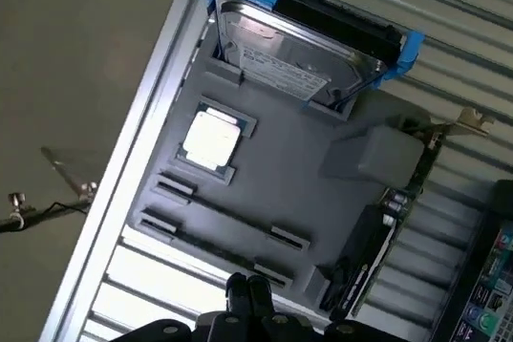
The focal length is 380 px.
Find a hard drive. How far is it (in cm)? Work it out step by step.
Position in the image: (310, 49)
Edges: (216, 9), (381, 75)
Span in the image = sqrt((381 - 216)^2 + (75 - 9)^2) = 178 px
Physical span: about 9.9 cm
Distance from the camera = focal length * physical span / span in the image = 380 * 9.9 / 178 = 21.1 cm
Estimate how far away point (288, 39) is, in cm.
20.3
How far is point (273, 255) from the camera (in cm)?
33.8
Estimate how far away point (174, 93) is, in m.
0.348
